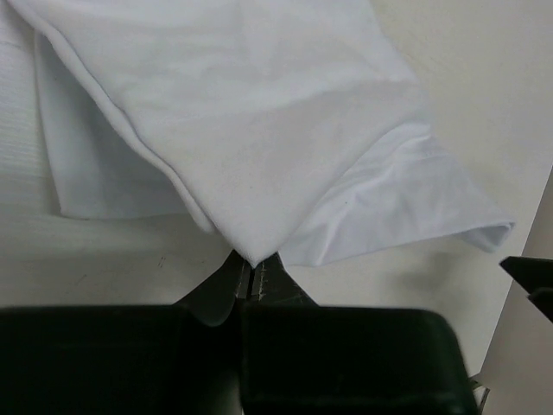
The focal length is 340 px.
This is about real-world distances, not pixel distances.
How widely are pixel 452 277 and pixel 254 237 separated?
0.39 m

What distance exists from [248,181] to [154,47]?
0.233 feet

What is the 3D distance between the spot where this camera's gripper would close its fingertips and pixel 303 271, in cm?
11.5

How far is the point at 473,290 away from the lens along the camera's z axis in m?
0.48

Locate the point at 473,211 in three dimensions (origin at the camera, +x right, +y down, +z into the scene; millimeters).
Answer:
(162, 0, 267)

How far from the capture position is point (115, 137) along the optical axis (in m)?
0.15

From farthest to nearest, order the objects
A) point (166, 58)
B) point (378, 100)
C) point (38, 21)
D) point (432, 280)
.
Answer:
1. point (432, 280)
2. point (378, 100)
3. point (166, 58)
4. point (38, 21)

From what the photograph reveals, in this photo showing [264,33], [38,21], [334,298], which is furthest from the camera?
[334,298]

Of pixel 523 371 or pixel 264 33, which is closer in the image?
pixel 264 33

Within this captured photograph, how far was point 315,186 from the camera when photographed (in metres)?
0.17

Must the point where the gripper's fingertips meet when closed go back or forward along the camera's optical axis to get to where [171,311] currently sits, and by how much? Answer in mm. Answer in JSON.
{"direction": "back", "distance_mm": 111}

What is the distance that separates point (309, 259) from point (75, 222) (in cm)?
13.6

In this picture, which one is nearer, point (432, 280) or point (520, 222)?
point (432, 280)

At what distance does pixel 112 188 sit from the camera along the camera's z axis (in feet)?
0.52

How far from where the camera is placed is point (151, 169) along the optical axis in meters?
0.17

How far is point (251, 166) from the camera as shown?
0.15 metres

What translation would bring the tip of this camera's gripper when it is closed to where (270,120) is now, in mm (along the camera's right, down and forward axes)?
(6, -61, 19)

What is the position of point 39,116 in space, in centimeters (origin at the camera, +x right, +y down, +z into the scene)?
(-9.3, -3.8, 13.6)

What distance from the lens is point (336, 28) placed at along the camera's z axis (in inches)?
7.98

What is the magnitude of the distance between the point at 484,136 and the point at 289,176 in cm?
32.2

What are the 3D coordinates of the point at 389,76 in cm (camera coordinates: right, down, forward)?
(7.7, -8.6, 21.7)

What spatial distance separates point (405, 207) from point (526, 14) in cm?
29.0

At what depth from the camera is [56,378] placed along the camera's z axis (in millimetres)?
29

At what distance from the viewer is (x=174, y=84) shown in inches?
5.83

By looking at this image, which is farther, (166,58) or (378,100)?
(378,100)

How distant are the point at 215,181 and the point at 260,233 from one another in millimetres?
28

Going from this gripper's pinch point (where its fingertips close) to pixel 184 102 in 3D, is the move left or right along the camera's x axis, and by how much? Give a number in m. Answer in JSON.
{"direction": "left", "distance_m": 0.032}
